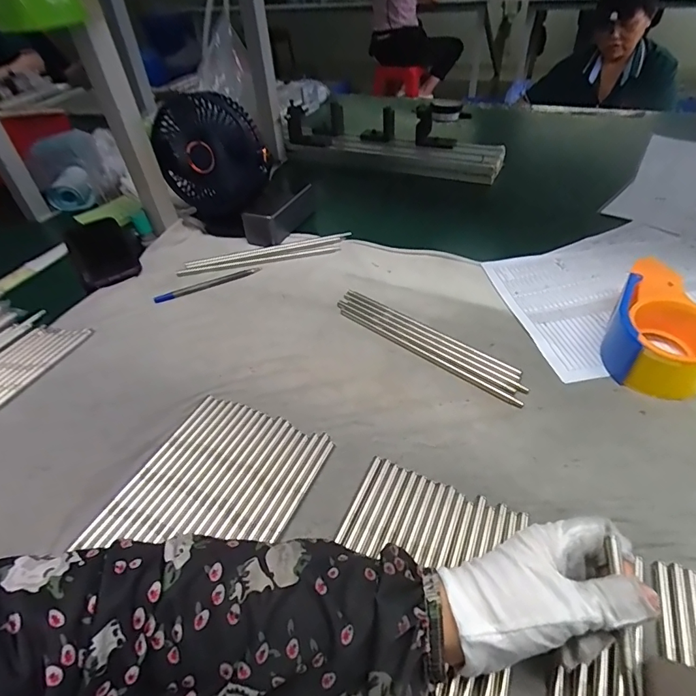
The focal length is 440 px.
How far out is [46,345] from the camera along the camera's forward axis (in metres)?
0.531

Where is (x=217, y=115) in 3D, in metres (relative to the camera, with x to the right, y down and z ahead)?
(-0.180, -0.321, 0.605)

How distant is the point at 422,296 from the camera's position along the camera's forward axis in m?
0.550

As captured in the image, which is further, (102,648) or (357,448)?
(357,448)

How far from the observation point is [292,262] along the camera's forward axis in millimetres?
640

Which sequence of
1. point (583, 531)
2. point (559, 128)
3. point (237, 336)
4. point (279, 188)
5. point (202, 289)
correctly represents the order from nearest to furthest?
point (583, 531) → point (237, 336) → point (202, 289) → point (279, 188) → point (559, 128)

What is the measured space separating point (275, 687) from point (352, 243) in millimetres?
536

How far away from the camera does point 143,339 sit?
1.671 ft

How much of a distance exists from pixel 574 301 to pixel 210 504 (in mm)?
452

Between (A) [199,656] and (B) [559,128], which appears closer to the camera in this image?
(A) [199,656]

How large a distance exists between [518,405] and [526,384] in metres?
0.030

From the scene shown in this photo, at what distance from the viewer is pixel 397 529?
332mm

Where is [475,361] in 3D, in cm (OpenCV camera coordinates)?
(13.2, 1.4, 45.5)

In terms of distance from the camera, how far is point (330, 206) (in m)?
0.779

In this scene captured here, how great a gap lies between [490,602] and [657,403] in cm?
28.3

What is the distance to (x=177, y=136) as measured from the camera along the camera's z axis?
654 mm

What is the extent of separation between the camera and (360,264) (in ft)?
2.002

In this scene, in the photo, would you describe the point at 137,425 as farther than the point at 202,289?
No

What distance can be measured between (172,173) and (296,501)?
1.759 ft

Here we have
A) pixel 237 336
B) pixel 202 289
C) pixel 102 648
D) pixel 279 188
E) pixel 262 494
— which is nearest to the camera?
pixel 102 648

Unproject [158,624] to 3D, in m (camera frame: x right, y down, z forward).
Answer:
(-0.097, 0.142, 0.225)

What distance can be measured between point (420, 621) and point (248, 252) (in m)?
0.539

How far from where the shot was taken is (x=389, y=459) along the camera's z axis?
1.239 feet
